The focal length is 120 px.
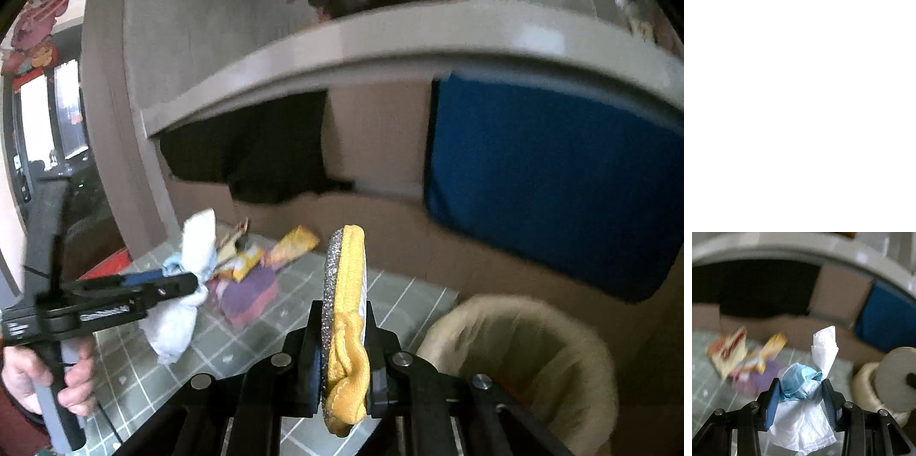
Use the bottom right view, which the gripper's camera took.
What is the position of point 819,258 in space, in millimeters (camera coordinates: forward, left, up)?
(248, -41, 214)

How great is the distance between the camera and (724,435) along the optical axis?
46mm

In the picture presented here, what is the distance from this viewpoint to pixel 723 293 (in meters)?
0.28

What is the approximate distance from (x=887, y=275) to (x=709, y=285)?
0.51 m

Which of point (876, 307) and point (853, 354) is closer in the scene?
point (876, 307)

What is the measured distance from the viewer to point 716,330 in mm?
374

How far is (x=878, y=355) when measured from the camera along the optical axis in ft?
1.24

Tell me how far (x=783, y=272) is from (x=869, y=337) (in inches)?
11.98

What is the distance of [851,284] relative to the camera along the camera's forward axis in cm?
27.2

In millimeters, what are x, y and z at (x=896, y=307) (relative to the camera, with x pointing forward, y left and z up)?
(275, -275, 111)

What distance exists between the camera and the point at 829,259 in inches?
9.73

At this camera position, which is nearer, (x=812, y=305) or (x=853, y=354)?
(x=812, y=305)

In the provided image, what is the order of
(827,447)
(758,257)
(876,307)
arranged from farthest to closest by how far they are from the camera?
1. (876,307)
2. (758,257)
3. (827,447)

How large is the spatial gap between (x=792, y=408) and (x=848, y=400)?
21.2 cm

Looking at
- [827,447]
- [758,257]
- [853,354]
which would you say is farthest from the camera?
[853,354]

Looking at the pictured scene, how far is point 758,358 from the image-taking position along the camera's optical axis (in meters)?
0.25

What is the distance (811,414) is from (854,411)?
56 millimetres

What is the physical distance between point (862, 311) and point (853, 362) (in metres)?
0.18

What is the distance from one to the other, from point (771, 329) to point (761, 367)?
15.1 centimetres

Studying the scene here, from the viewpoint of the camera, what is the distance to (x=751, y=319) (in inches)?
13.58

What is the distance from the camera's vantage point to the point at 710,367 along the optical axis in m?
0.24

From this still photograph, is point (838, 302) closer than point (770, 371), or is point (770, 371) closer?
point (770, 371)

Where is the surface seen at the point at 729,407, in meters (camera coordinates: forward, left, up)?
(0.182, 0.144, -0.124)
